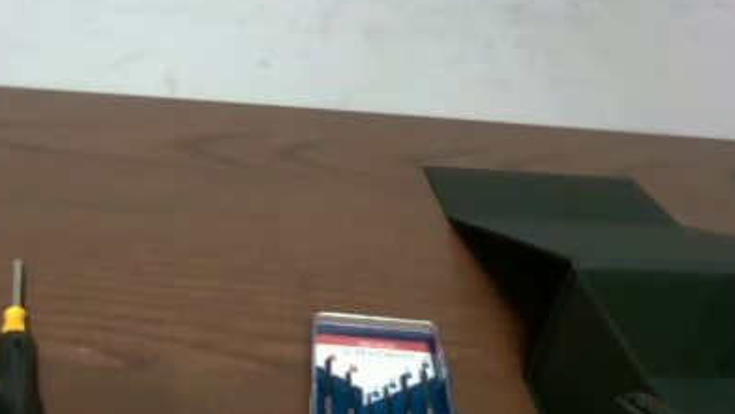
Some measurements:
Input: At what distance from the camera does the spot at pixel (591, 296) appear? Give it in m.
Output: 0.290 m.
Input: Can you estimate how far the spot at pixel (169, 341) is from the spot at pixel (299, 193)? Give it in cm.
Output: 17.9 cm.
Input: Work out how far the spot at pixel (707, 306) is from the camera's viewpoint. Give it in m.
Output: 0.332 m.
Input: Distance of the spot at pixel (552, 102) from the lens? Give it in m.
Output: 0.648 m.
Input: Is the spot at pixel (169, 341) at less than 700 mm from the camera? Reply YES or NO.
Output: YES.
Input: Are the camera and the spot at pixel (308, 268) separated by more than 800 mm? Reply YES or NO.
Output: NO.
